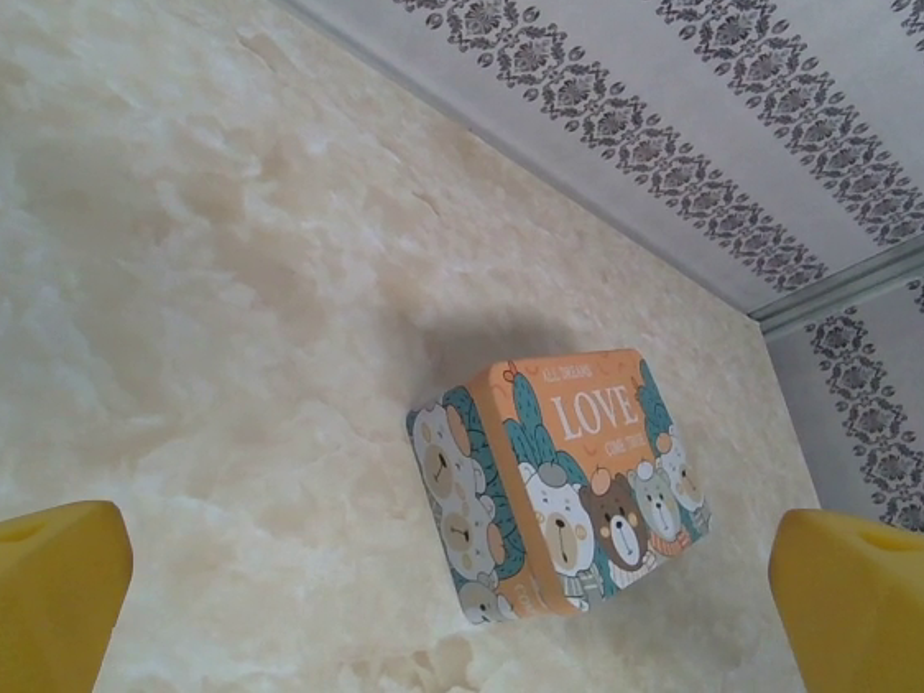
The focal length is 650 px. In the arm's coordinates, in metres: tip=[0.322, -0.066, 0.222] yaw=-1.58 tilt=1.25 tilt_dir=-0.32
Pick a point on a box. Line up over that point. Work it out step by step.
Box: pixel (559, 478)
Going straight down, the gripper lands at: (31, 690)
Error right in the picture ~ 0.194 m
Error up in the picture ~ 0.108 m
Picture right, in the arm's axes = (cos(yaw), sin(yaw)) = (cos(-1.58), sin(-1.58)) = (-0.009, -1.000)
Picture up, in the arm's axes = (-sin(yaw), cos(yaw)) = (1.000, -0.009)
Move = error right * picture right + error up * picture up = 0.194 * (-0.009, -1.000) + 0.108 * (1.000, -0.009) = (0.106, -0.195) m
Goal = tip + move = (0.322, -0.066) + (0.106, -0.195) = (0.428, -0.261) m
Length of the move = sqrt(0.106**2 + (-0.195)**2) = 0.222 m
Lined up to begin with (within 0.02 m)? 0.222 >= 0.02, so no
